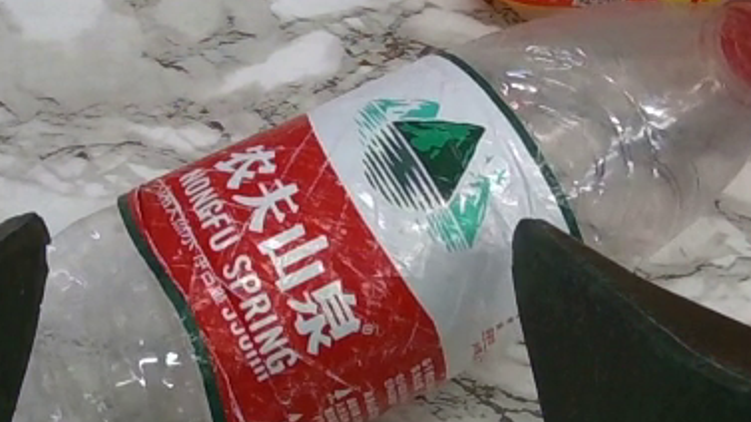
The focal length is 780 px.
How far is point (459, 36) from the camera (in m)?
0.251
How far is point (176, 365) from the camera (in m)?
0.147
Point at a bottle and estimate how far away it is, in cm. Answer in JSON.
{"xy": [295, 283], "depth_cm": 15.1}
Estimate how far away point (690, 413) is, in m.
0.080
